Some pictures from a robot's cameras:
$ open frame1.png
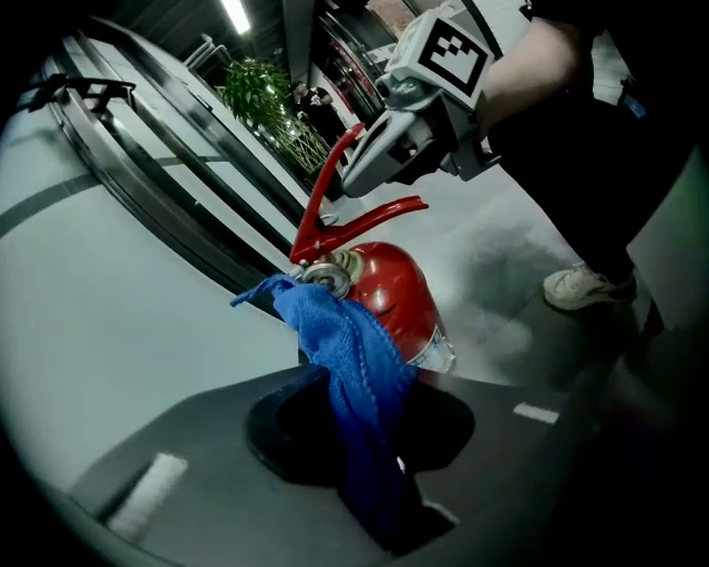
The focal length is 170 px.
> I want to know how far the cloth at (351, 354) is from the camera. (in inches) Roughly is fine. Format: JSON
{"estimate_in": 3}
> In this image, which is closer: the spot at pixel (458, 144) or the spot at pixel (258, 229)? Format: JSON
{"estimate": "spot at pixel (458, 144)"}
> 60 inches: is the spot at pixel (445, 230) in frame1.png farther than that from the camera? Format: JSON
{"estimate": false}
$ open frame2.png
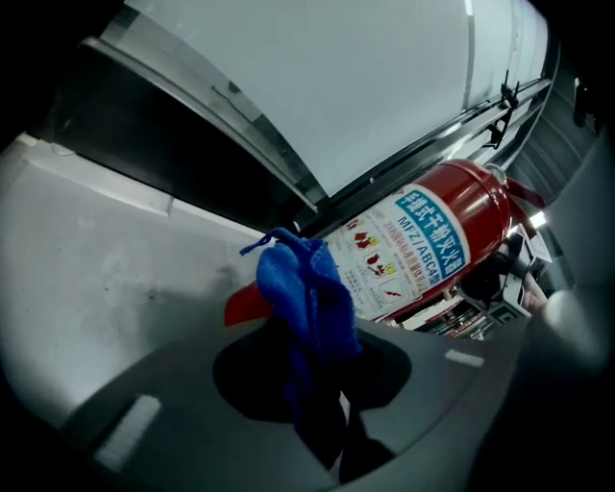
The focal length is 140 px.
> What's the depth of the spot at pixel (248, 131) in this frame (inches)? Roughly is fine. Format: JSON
{"estimate_in": 8}
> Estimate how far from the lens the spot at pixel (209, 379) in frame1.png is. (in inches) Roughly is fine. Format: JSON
{"estimate_in": 7}
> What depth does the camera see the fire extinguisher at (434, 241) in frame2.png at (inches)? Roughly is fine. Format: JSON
{"estimate_in": 4}
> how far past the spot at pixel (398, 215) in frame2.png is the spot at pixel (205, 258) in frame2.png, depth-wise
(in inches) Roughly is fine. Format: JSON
{"estimate_in": 4}
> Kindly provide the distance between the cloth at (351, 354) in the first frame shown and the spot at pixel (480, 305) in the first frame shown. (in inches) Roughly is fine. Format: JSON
{"estimate_in": 20}
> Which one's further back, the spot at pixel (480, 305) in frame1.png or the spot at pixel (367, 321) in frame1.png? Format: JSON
{"estimate": "spot at pixel (480, 305) in frame1.png"}
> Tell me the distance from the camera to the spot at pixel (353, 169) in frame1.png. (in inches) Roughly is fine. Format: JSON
{"estimate_in": 6}
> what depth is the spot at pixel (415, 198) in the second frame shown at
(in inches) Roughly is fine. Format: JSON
{"estimate_in": 5}
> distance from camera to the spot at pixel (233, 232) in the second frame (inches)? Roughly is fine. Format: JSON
{"estimate_in": 13}
